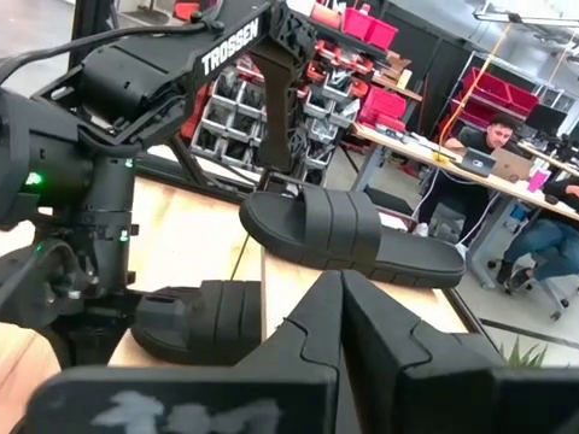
- how far away is the spot at column 159, row 268 from the camera in this shot
Report lengths in feet.
- 1.7 feet.
- Could you tell me how far apart the spot at column 230, row 301 and the spot at column 159, row 268 really are in feet?
- 0.5 feet.
- How far is it from the spot at column 343, row 37 over to the spot at column 542, row 341 in feet?
- 7.1 feet.
- What depth would a depth sensor at the camera report for the spot at column 542, row 341 in feet?
- 7.6 feet.
- Is the spot at column 438, row 230 further back in the scene than the spot at column 343, row 37? Answer yes or no.
- Yes.
